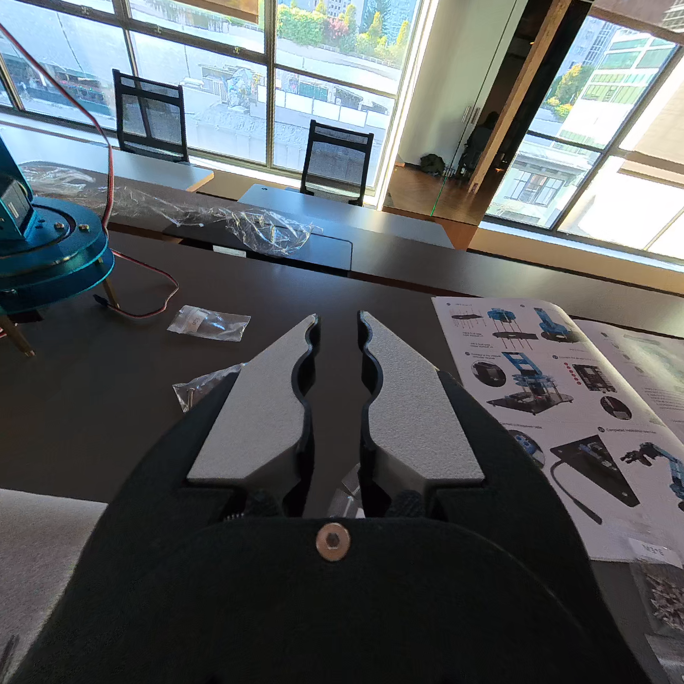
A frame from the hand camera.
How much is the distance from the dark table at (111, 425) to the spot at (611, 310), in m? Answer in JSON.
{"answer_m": 0.660}
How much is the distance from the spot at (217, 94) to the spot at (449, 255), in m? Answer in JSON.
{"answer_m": 3.388}
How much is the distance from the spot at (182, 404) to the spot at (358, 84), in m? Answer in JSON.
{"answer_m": 3.404}
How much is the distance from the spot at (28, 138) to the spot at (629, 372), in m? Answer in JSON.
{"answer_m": 2.668}
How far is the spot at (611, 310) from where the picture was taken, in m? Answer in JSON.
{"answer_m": 0.465}
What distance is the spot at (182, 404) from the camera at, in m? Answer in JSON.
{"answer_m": 0.209}
